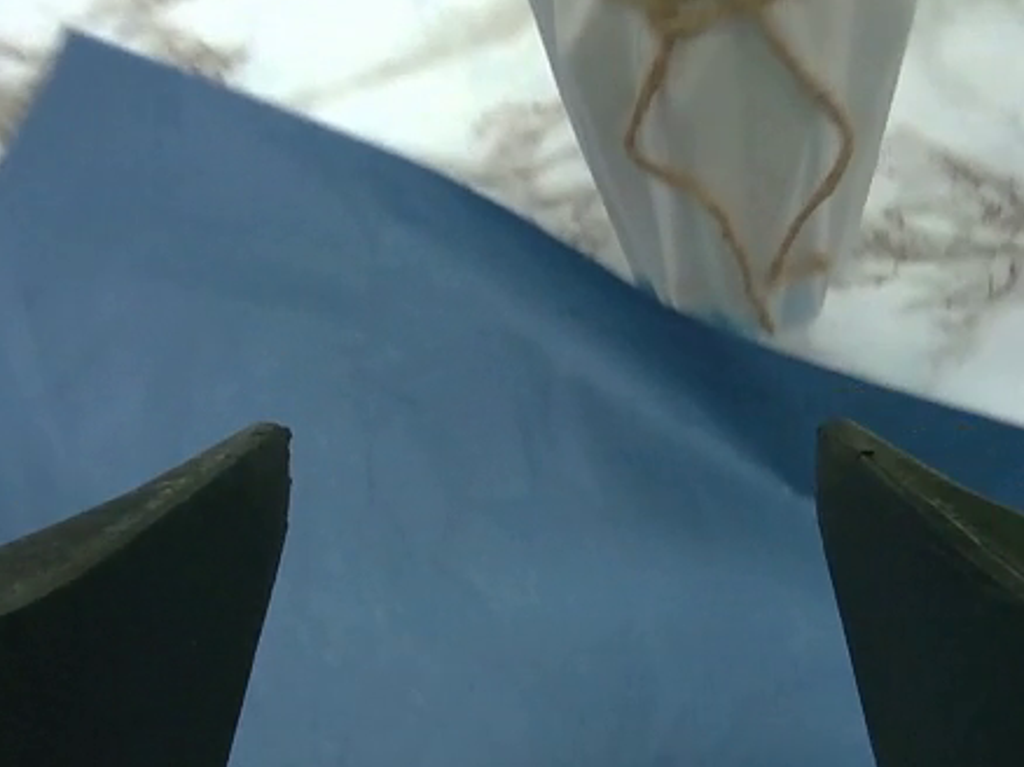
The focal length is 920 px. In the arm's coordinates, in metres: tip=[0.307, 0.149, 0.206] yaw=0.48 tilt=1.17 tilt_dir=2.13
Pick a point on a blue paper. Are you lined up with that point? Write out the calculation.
Blue paper: at (550, 658)
Spot straight below the gripper: (669, 530)
Gap right in the picture ≈ -0.044 m
Gap up in the picture ≈ -0.044 m
Picture right, in the arm's axes = (cos(yaw), sin(yaw)) = (cos(0.48), sin(0.48)) = (0.887, 0.462)
Picture up, in the arm's axes = (-sin(yaw), cos(yaw)) = (-0.462, 0.887)
Move = gap right * picture right + gap up * picture up = -0.044 * (0.887, 0.462) + (-0.044) * (-0.462, 0.887) = (-0.019, -0.059) m
New position = tip + move = (0.307, 0.149) + (-0.019, -0.059) = (0.288, 0.090) m
Length of the move = sqrt((-0.019)^2 + (-0.059)^2) = 0.062 m
Lined up (within 0.02 m)? 0.062 >= 0.02, so no
